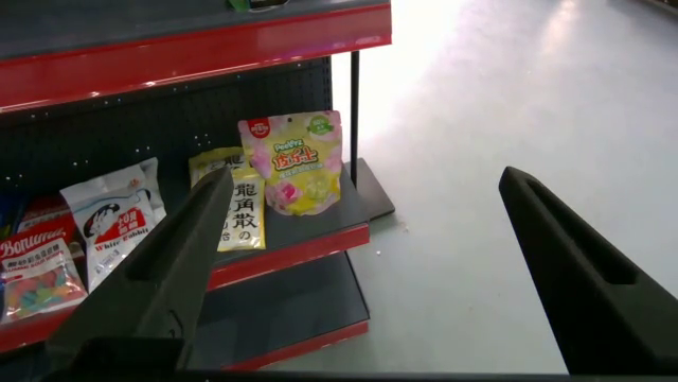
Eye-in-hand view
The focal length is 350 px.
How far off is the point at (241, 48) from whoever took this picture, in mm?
It's about 356 mm away.
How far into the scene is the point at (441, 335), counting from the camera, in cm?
About 111.3 cm.
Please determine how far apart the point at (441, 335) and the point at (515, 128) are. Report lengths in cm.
They're about 114.1 cm apart.
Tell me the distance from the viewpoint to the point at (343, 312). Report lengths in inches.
Close to 40.5 in.
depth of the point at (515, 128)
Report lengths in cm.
Somewhere near 173.8 cm.
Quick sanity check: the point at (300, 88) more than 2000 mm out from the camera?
no
